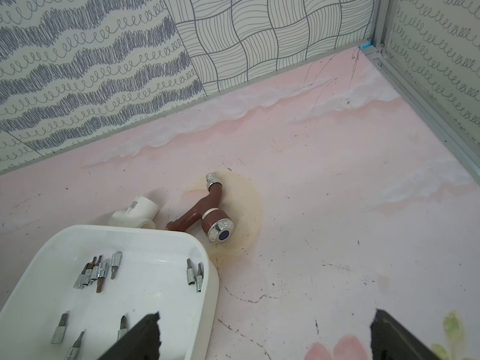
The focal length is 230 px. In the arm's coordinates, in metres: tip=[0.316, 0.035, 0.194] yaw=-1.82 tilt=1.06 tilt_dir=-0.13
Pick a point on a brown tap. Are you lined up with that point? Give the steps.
Brown tap: at (217, 224)
Where the gripper would land if it went straight down: (296, 342)
Gap right in the picture: about -0.089 m
Gap up in the picture: about 0.119 m
Picture right, in the arm's axes = (cos(yaw), sin(yaw)) = (cos(-1.82), sin(-1.82)) = (-0.247, -0.969)
Picture up, in the arm's axes = (-sin(yaw), cos(yaw)) = (0.969, -0.247)
Move = gap right * picture right + gap up * picture up = -0.089 * (-0.247, -0.969) + 0.119 * (0.969, -0.247) = (0.137, 0.057) m
Target = tip + move = (0.316, 0.035) + (0.137, 0.057) = (0.453, 0.092) m
Length of the move = sqrt(0.137^2 + 0.057^2) = 0.148 m
Lined up (within 0.02 m)? 0.148 >= 0.02, so no
